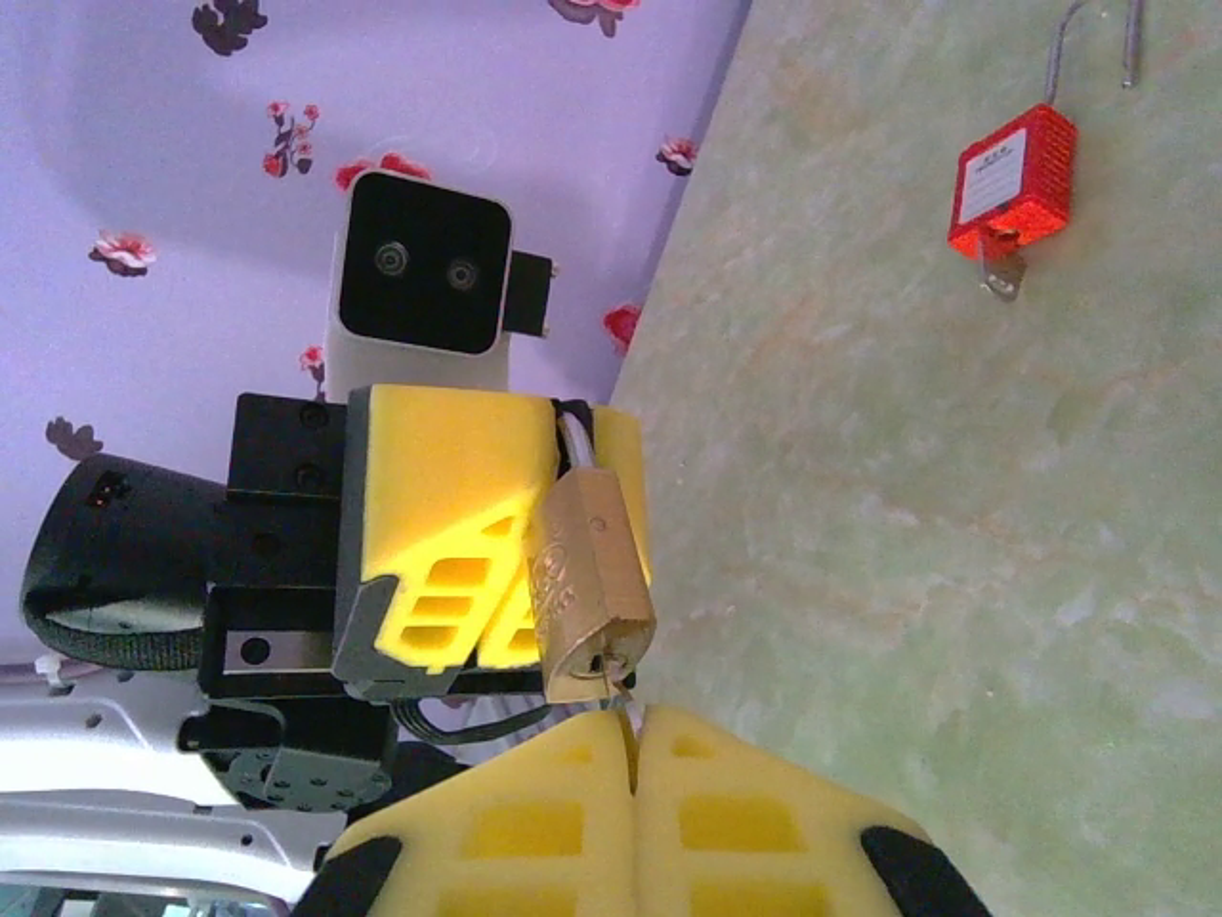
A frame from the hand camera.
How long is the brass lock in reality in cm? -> 4.2 centimetres
